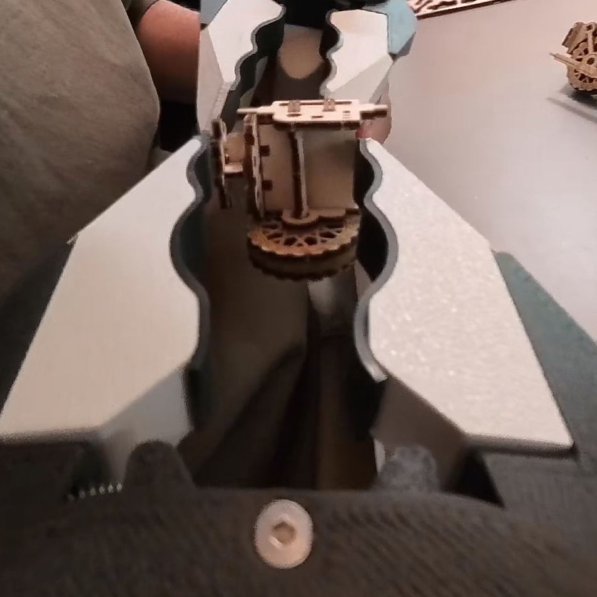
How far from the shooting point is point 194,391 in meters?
0.076

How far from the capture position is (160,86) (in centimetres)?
35.7

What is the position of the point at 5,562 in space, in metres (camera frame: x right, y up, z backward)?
(-0.028, -0.024, -0.054)

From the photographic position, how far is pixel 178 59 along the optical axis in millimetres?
341

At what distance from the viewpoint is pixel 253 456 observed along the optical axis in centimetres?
21.5

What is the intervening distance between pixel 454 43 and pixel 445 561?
0.406 metres

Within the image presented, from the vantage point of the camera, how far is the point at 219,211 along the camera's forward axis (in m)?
0.248

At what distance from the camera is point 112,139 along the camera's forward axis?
20.4 cm

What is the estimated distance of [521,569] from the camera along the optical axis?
55mm

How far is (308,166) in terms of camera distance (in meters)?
0.134

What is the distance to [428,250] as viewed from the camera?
9.3 cm

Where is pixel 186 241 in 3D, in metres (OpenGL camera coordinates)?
(-0.022, 0.013, -0.099)

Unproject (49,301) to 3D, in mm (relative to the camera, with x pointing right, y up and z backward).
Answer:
(-40, 1, -82)
